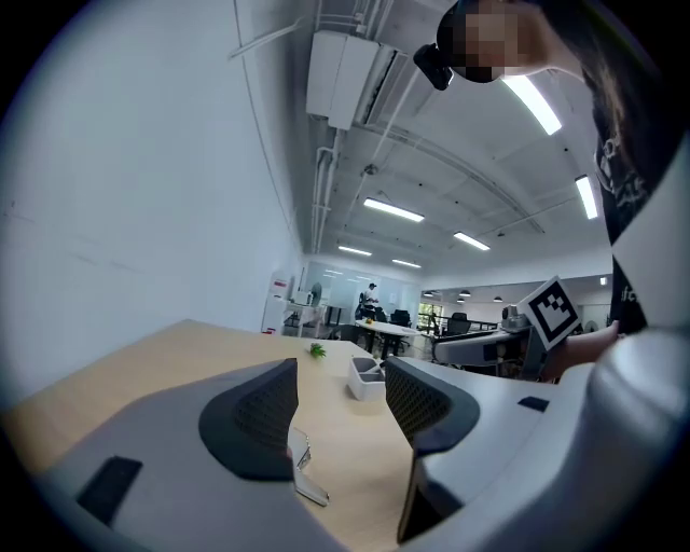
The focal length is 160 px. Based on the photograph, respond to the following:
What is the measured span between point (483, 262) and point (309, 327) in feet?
18.503

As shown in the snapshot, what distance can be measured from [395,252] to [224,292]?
5390mm

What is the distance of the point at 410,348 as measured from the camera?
13.335ft

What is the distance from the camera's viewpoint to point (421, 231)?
490.4cm

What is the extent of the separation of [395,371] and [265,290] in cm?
253.6

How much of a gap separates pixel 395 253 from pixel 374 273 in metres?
1.044

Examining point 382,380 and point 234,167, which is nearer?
point 382,380

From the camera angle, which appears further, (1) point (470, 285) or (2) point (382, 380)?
(1) point (470, 285)

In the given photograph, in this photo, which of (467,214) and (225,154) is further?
(467,214)

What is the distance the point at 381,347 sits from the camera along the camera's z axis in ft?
13.149

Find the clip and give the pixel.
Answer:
(301, 465)

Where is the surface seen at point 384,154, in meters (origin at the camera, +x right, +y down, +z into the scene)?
(0.753, -2.290, 2.518)

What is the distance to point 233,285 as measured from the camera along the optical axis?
127.8 cm

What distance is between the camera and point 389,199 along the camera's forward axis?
12.578 feet

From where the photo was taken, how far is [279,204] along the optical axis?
82.57 inches

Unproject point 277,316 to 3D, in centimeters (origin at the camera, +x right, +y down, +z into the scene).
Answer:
(-105.1, 59.6, 247.7)

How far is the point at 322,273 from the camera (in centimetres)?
545.0

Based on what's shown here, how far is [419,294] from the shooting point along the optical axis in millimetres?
5179
